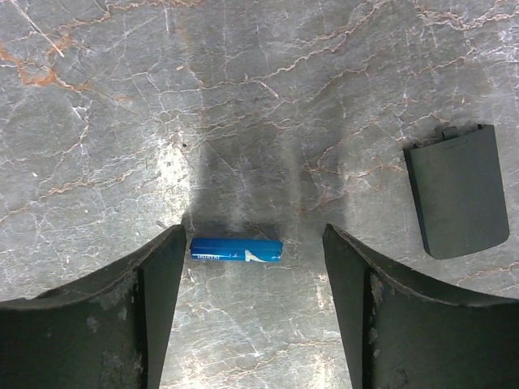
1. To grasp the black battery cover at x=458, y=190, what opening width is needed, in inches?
1.5
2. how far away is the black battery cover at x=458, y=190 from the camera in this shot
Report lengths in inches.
5.6
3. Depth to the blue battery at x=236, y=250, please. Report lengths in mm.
147
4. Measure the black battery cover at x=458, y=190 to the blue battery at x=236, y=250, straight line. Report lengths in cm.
10.5
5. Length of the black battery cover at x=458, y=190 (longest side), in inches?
2.3
